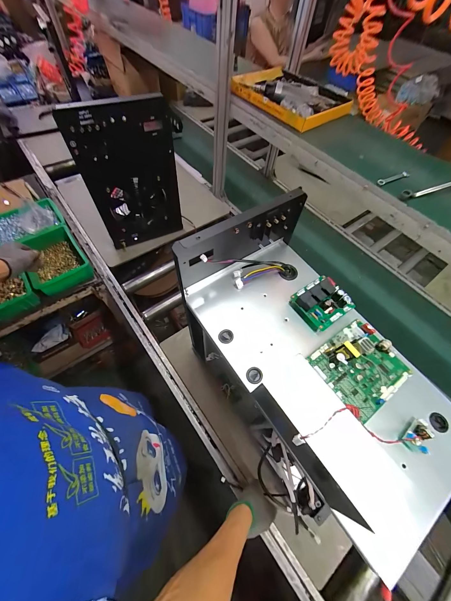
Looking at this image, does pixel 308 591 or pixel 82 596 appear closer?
pixel 82 596

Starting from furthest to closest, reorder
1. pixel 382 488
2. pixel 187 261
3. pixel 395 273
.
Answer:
pixel 395 273, pixel 187 261, pixel 382 488

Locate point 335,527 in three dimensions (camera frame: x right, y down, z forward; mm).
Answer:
(267, 554, 571)

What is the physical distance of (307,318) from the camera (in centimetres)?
46.5

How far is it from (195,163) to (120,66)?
0.64 m

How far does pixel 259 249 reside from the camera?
0.54 m

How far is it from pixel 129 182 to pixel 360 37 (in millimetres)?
995

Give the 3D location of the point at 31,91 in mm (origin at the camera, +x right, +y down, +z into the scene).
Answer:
(-1133, -1224, 1369)

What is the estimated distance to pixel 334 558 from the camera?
53.8 cm

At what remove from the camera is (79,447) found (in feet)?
0.84

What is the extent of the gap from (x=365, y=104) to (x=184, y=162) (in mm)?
895

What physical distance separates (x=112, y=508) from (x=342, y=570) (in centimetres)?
64.6

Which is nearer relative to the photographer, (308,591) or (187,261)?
(187,261)

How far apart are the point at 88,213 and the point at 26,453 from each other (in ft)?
4.23

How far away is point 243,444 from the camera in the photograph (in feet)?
2.09

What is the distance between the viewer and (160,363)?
0.74m

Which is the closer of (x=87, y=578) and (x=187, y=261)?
(x=87, y=578)

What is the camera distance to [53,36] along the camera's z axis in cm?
87.6

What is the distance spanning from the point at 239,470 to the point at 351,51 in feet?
4.82

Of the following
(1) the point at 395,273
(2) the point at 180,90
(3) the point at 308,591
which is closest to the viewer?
(3) the point at 308,591

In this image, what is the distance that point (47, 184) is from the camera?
1086 millimetres

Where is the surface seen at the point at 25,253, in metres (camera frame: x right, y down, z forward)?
(-0.523, -0.123, 0.613)

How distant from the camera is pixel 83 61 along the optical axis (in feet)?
4.68
